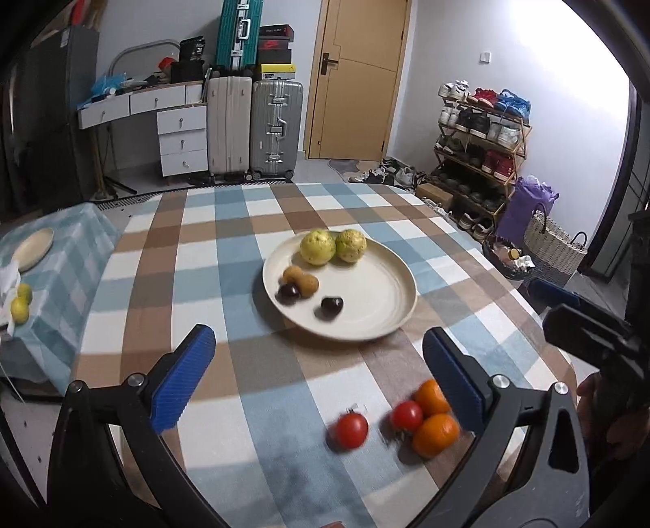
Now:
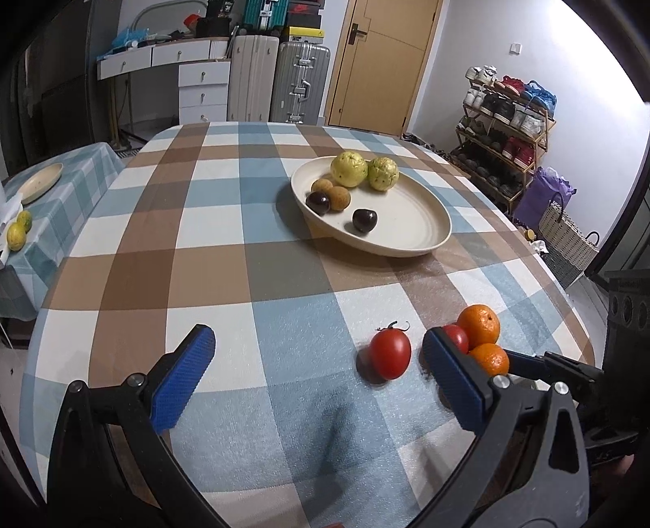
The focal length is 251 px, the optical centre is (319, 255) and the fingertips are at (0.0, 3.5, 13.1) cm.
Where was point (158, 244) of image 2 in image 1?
[155, 345]
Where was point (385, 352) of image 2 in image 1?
[347, 432]
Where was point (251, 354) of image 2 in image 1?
[243, 436]
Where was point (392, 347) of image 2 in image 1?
[352, 427]
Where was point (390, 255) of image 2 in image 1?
[355, 339]
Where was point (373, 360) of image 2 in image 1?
[337, 437]
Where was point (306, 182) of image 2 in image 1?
[278, 269]
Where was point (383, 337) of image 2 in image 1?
[345, 420]
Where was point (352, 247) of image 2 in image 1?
[321, 337]
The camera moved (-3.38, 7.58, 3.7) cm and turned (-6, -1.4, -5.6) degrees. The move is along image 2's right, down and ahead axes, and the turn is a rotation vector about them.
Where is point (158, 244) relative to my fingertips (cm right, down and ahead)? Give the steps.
Match in image 1: (155, 345)
Lens distortion: too large to triangulate
Depth ≈ 23.0 cm
Right of the camera ≈ -17.3 cm
Down from the camera ≈ -1.2 cm
Offset = (right, down, depth) - fingertips = (-17.3, -1.2, 23.0) - (0.0, 3.5, 13.1) = (-17.3, -4.7, 9.9) cm
Between the fingers? no
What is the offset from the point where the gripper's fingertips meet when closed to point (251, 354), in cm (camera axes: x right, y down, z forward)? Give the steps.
Match in image 1: (243, 436)
Lens distortion: too large to triangulate
Depth ≈ 17.3 cm
Right of the camera ≈ -5.1 cm
Down from the camera ≈ 7.5 cm
Offset = (right, down, depth) - fingertips = (-5.1, 7.5, 17.3) - (0.0, 3.5, 13.1) = (-5.1, 4.0, 4.2) cm
Between the fingers? no
